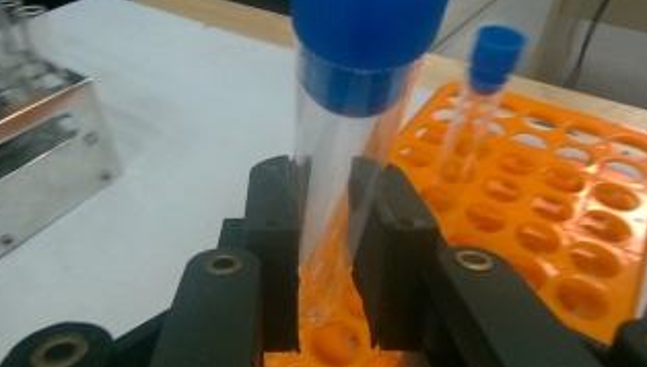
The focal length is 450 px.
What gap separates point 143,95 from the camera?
0.38m

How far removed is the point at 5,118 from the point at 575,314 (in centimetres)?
28.0

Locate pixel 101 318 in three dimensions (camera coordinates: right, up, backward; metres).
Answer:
(-0.114, -0.069, -0.219)

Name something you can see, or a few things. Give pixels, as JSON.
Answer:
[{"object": "blue cap", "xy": [349, 108]}]

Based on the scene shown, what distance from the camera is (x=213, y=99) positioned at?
37.3cm

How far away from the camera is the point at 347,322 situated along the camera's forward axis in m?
0.17

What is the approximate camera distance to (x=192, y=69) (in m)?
0.41

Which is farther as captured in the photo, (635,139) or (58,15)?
(58,15)

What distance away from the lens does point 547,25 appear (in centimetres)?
142.4

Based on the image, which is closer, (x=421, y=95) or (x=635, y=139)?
(x=635, y=139)

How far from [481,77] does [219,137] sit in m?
0.22

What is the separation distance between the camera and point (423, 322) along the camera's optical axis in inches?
3.10

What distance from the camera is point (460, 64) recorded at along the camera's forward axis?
1.499 ft

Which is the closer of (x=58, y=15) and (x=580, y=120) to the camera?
(x=580, y=120)

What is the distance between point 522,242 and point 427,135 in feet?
0.27

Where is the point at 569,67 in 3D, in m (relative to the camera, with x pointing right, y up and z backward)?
(0.747, 0.354, -1.435)

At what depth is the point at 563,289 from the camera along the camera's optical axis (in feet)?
0.59

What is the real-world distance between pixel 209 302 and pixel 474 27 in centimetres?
229.9
